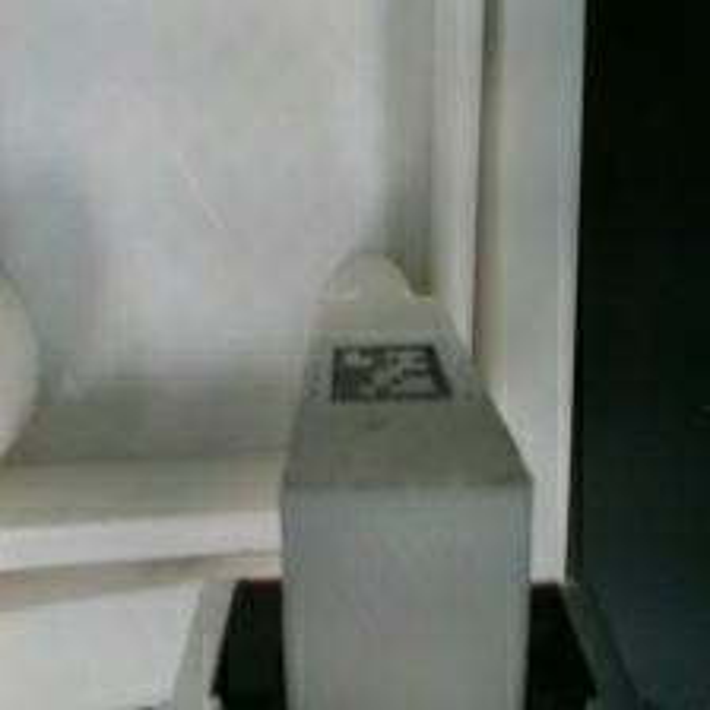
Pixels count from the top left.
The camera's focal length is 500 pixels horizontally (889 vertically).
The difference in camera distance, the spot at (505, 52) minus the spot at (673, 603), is -59 millimetres.
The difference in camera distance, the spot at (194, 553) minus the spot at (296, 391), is -23 millimetres.
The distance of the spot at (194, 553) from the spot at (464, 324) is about 79 millimetres.
